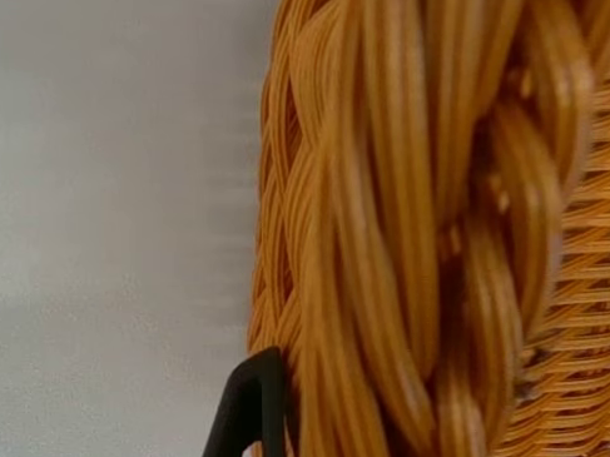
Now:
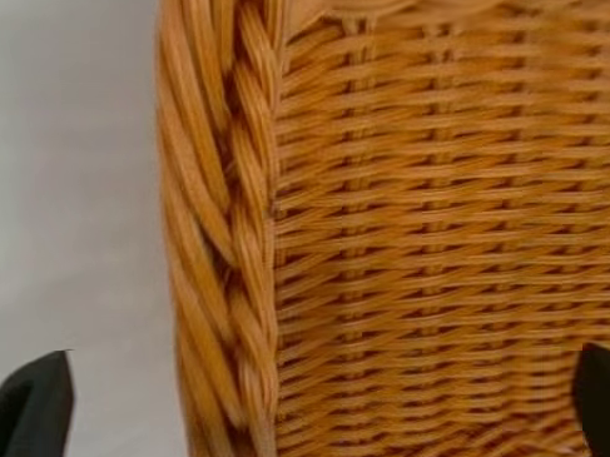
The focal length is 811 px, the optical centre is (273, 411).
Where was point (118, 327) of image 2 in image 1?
[131, 327]
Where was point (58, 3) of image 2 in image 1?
out of view
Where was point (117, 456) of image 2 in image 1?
out of view
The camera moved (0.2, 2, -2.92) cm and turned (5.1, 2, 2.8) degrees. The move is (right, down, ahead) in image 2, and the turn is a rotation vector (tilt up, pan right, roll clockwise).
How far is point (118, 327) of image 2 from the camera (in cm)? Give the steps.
In image 1: (131, 327)
Lens distortion: small
With the camera's turn undone = (131, 327) rotated by (-5.1, -2, -2.8) degrees = (100, 407)
Parallax in y = 407 - 327 = 80 px
Pixels from centre = 407 - 411 = -4 px
Depth = (focal length * move down - pixels from centre * move ahead) / parallax = (811 * 2 - (-4) * (-2.92)) / 80 = (1622 - 11.68) / 80 = 1610.32 / 80 = 20.1 cm
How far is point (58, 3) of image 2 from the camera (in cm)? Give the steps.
In image 1: out of view, so can't triangulate
Depth by eye ≈ 16.2 cm
